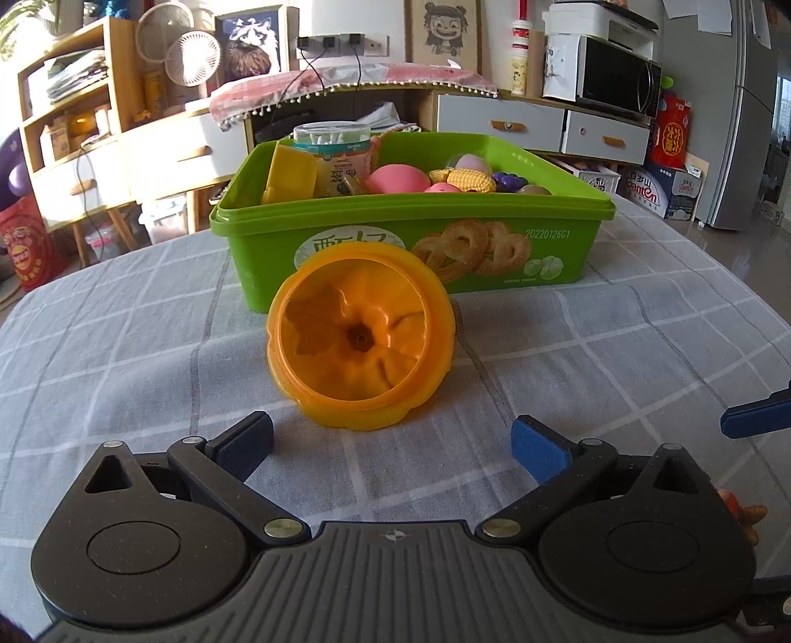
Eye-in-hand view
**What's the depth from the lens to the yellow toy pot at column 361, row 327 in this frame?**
~176mm

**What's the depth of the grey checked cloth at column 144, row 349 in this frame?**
~190mm

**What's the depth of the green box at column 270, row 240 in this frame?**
~177mm

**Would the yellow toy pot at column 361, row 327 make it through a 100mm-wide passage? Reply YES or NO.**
YES

